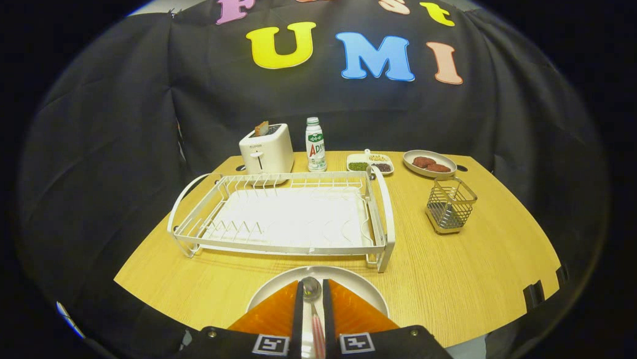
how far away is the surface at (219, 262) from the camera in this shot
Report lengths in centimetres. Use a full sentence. The distance from the camera to the surface at (219, 262) is 32.6 centimetres.
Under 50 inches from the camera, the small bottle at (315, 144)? Yep.
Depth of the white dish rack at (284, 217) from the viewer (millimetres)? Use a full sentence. Measured from the camera, the white dish rack at (284, 217) is 439 millimetres away.
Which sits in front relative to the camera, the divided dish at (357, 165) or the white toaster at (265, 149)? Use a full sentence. Of the white toaster at (265, 149) and the divided dish at (357, 165), the one nearer the lens is the white toaster.
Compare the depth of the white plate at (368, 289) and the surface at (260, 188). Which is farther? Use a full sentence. Checking the white plate at (368, 289) against the surface at (260, 188), the farther from the camera turns out to be the surface at (260, 188).
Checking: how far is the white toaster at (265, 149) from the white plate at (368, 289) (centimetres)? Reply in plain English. Straight-line distance, the white toaster at (265, 149) to the white plate at (368, 289): 45.0 centimetres.
